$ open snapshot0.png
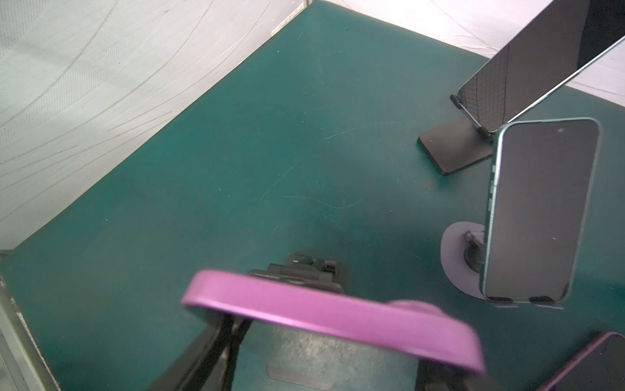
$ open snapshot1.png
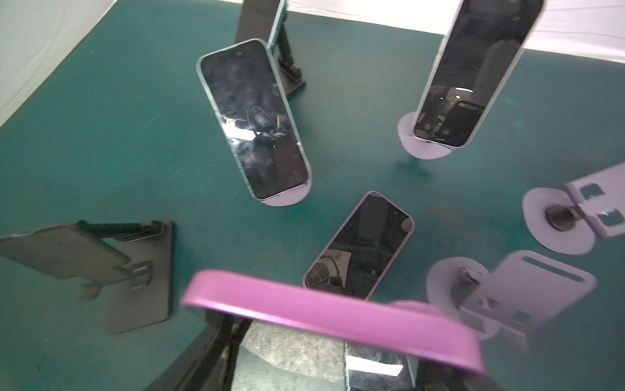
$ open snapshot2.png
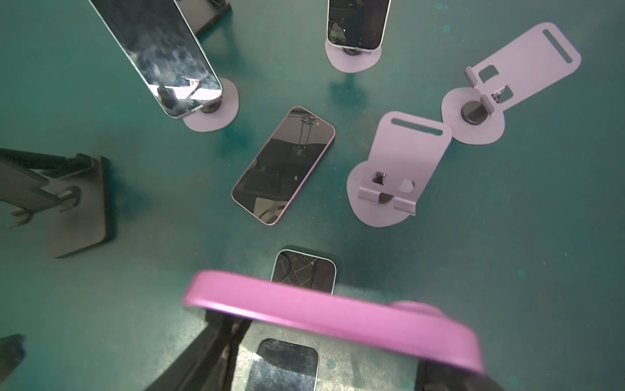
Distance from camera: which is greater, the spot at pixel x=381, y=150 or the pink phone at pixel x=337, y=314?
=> The spot at pixel x=381, y=150
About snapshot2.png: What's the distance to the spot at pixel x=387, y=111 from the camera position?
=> 12.1 inches
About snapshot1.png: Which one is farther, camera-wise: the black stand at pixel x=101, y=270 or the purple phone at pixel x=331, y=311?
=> The black stand
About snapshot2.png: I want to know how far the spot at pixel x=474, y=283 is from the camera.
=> 9.7 inches
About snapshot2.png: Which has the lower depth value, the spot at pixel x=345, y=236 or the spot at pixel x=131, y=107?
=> The spot at pixel x=345, y=236
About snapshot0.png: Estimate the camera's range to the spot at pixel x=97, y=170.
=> 14.4 inches
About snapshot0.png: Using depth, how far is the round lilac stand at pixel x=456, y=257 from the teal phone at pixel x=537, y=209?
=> 4.1 inches
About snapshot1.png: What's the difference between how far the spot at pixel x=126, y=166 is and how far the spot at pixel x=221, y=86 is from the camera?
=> 4.6 inches
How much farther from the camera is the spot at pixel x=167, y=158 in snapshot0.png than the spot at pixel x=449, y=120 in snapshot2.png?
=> 1.9 inches
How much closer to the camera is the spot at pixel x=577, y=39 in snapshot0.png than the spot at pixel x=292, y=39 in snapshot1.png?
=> 8.9 inches
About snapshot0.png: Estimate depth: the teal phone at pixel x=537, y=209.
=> 7.0 inches
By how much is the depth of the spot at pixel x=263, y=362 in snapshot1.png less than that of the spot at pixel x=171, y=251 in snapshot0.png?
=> 1.7 inches
